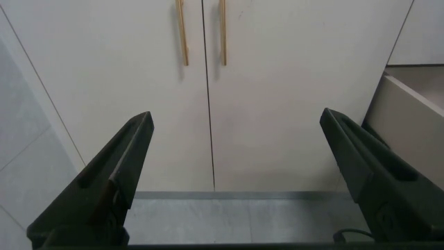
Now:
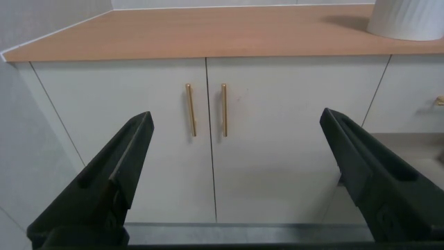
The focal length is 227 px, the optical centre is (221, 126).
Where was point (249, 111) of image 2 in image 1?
[252, 33]
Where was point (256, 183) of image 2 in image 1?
[260, 138]
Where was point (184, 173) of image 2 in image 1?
[176, 124]
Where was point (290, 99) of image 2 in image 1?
[302, 15]
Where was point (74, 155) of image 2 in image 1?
[46, 99]
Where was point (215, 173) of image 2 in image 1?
[212, 123]
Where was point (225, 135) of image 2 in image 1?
[223, 65]
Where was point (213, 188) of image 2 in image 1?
[210, 145]
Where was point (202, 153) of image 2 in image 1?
[197, 94]
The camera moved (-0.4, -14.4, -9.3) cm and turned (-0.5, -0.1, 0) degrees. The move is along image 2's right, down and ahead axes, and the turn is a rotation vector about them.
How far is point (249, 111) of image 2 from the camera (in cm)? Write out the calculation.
In image 1: (252, 33)
Lens distortion: small
Corrected for the turn = (252, 33) rotated by (0.5, 0.1, 0) degrees = (253, 31)
Disparity in y = 31 - 111 = -80 px
Pixels from centre = 31 - 126 = -95 px
Depth = (focal length · move down - pixels from centre · move ahead) / disparity = (227 · (-14.4) - (-95) · (-9.3)) / (-80) = (-3268.8 - 883.5) / (-80) = -4152.3 / (-80) = 51.9 cm
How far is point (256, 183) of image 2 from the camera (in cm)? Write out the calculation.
In image 1: (260, 138)
Lens distortion: small
Corrected for the turn = (260, 138) rotated by (0.5, 0.1, 0) degrees = (260, 136)
Disparity in y = 136 - 183 = -47 px
Pixels from centre = 136 - 126 = 10 px
Depth = (focal length · move down - pixels from centre · move ahead) / disparity = (227 · (-14.4) - 10 · (-9.3)) / (-47) = (-3268.8 - (-93)) / (-47) = -3175.8 / (-47) = 67.6 cm
